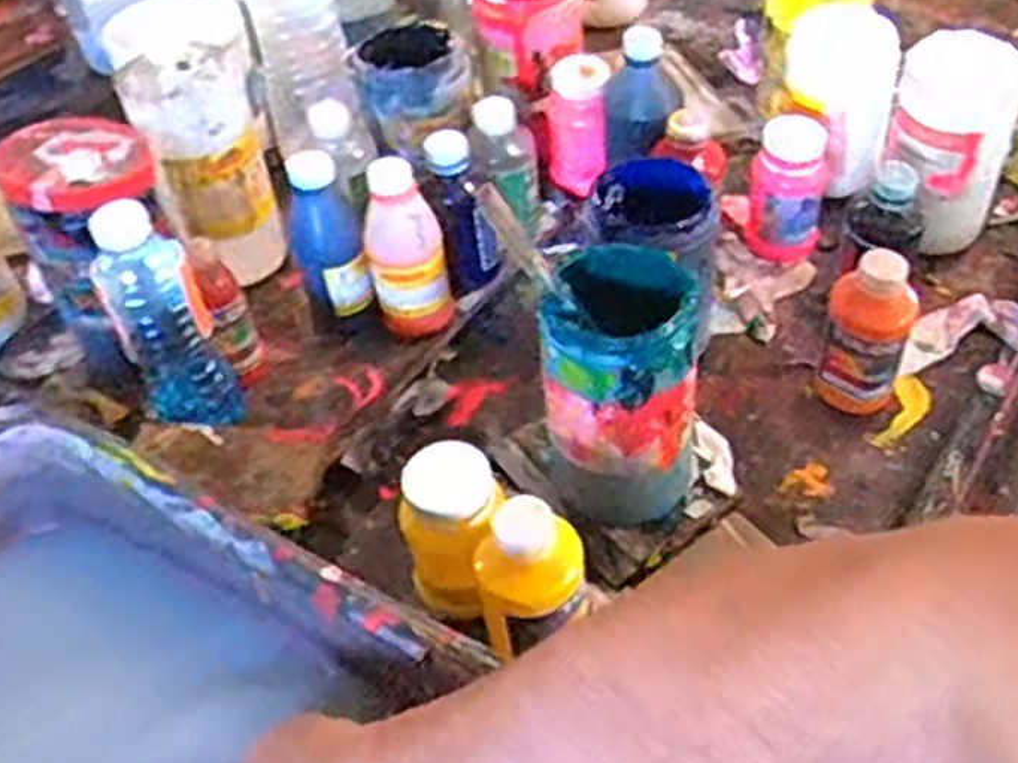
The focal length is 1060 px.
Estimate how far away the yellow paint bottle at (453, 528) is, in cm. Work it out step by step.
Edge pixels: (465, 441), (430, 612)
True span ~ 10.4 cm
Apparent span = sqrt((465 - 430)**2 + (612 - 441)**2) = 175 px
Depth = focal length * true span / apparent span = 1060 * 10.4 / 175 = 63.0 cm
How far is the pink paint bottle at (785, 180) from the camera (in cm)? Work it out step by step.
Edge pixels: (800, 114), (774, 263)
True span ~ 12.6 cm
Apparent span = sqrt((800 - 774)**2 + (263 - 114)**2) = 151 px
Depth = focal length * true span / apparent span = 1060 * 12.6 / 151 = 88.5 cm
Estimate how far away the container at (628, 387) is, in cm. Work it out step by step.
Edge pixels: (619, 243), (614, 527)
True span ~ 17.8 cm
Apparent span = sqrt((619 - 614)**2 + (527 - 243)**2) = 284 px
Depth = focal length * true span / apparent span = 1060 * 17.8 / 284 = 66.4 cm
